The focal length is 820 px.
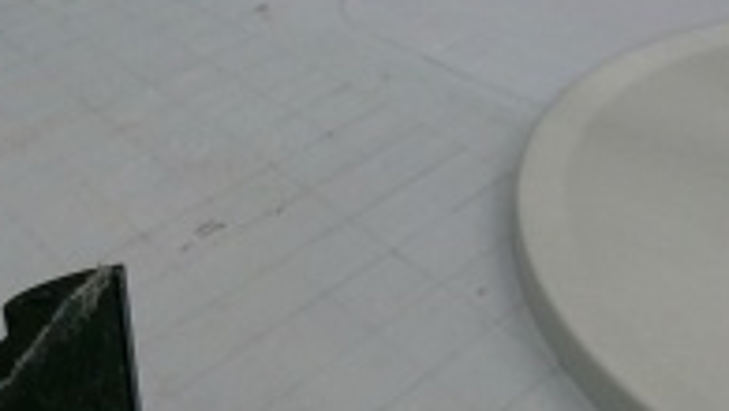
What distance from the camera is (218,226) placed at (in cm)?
24.3

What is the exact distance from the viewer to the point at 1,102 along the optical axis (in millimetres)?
315

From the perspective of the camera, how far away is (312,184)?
254 mm

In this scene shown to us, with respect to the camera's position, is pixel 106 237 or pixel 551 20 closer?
pixel 106 237

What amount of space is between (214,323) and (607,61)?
15.4cm

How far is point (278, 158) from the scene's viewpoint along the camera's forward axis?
0.875ft

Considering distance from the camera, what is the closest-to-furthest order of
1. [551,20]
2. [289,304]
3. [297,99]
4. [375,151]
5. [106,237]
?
[289,304]
[106,237]
[375,151]
[297,99]
[551,20]

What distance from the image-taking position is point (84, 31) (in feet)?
1.17

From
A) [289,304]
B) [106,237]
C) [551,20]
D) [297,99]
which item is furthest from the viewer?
[551,20]

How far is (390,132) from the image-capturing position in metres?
0.27

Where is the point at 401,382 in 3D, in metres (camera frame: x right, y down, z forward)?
(0.009, 0.042, 0.189)

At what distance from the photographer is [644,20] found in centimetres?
31.5

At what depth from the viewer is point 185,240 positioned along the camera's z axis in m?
0.24

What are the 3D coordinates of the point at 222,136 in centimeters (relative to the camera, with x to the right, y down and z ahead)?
(-4.8, -2.3, 28.1)

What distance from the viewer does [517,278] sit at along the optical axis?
0.21 m

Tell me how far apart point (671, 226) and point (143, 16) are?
0.25 meters

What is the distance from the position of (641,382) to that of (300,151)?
140 millimetres

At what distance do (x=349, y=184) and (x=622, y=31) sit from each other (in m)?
0.13

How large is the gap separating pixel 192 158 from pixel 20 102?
0.288ft

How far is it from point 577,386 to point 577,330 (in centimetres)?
1.3

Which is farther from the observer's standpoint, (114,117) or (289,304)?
(114,117)

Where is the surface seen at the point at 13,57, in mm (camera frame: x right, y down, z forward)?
(-145, -60, 344)
